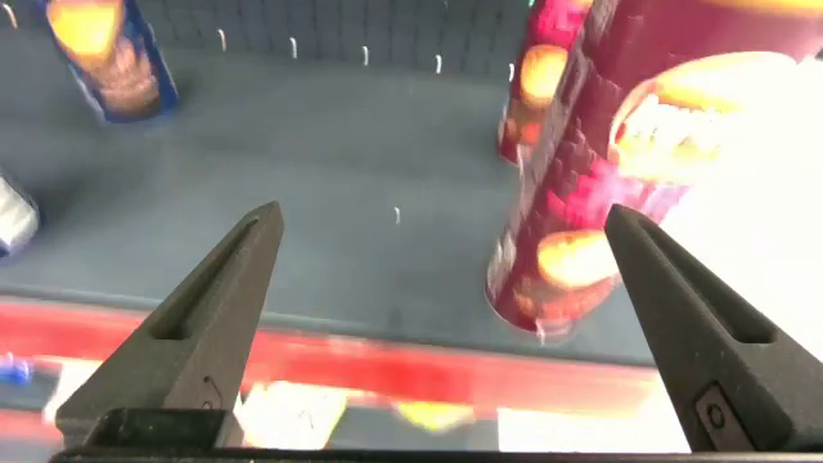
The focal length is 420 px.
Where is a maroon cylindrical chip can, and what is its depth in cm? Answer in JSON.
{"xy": [682, 64], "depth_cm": 11.6}
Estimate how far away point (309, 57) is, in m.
0.43
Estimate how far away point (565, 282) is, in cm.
19.9
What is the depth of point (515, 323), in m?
0.24
